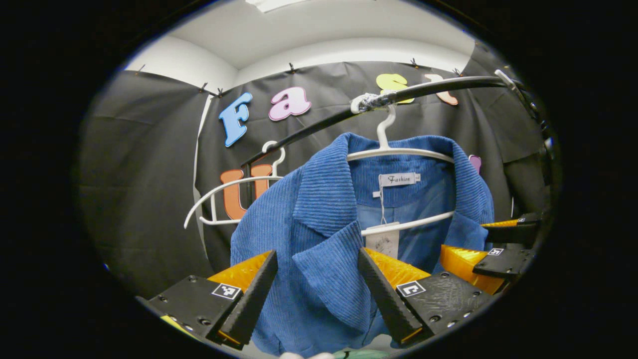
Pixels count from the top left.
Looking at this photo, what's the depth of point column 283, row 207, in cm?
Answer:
15.0 centimetres
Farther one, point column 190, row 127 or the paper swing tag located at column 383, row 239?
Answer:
Point column 190, row 127
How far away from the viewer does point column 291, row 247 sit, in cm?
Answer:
14.3 centimetres
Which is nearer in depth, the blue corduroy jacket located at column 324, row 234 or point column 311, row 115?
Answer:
The blue corduroy jacket located at column 324, row 234
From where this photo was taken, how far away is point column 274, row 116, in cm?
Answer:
68.9 centimetres
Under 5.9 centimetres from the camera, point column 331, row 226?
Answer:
No
